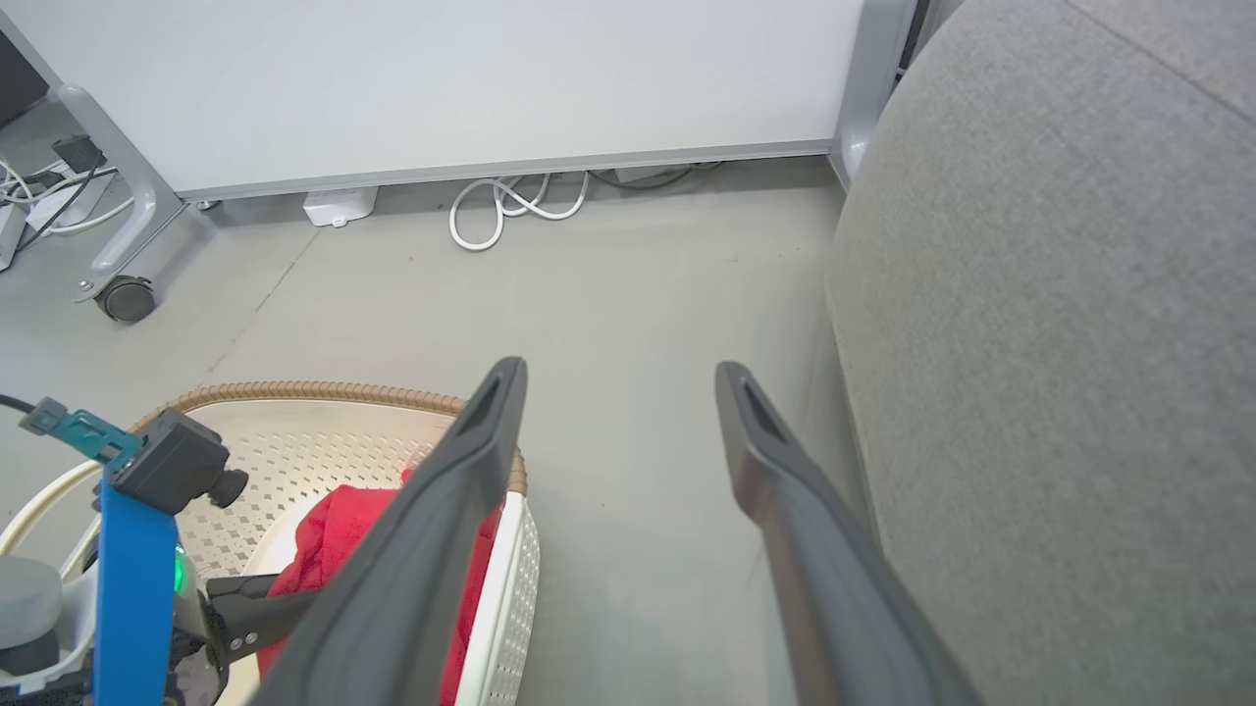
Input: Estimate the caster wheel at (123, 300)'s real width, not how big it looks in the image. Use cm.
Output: Around 7 centimetres
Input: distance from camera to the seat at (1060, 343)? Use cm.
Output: Around 14 centimetres
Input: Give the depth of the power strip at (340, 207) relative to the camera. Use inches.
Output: Around 28 inches
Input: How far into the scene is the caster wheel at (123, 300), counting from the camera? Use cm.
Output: Around 60 centimetres
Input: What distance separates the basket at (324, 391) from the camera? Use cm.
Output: Around 32 centimetres
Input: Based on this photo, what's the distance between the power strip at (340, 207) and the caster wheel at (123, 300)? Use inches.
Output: Around 12 inches
